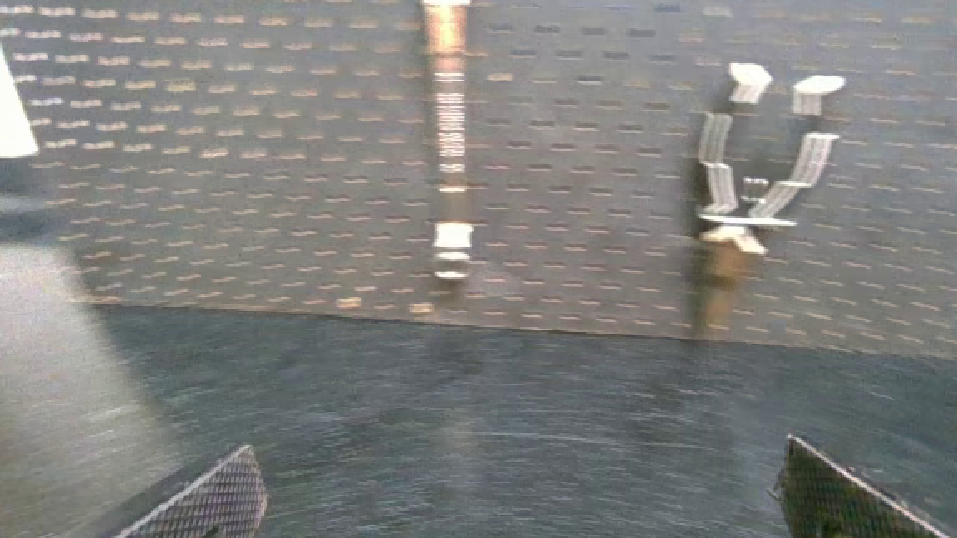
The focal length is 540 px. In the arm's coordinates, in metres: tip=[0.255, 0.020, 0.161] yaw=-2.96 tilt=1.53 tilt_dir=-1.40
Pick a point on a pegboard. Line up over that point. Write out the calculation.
Pegboard: at (226, 90)
Spot straight below the gripper: below the image
Error right in the image ≈ -0.186 m
Error up in the image ≈ 0.258 m
Image right, in the arm's axes = (cos(yaw), sin(yaw)) = (cos(-2.96), sin(-2.96)) = (-0.984, -0.181)
Image up, in the arm's axes = (-sin(yaw), cos(yaw)) = (0.181, -0.984)
Move = error right × image right + error up × image up = -0.186 × (-0.984, -0.181) + 0.258 × (0.181, -0.984) = (0.230, -0.220) m
Target = tip + move = (0.255, 0.020) + (0.230, -0.220) = (0.485, -0.200) m
Length of the move = √(0.230² + (-0.220)²) = 0.318 m
Lined up already (within 0.02 m)? 0.318 ≥ 0.02, so no
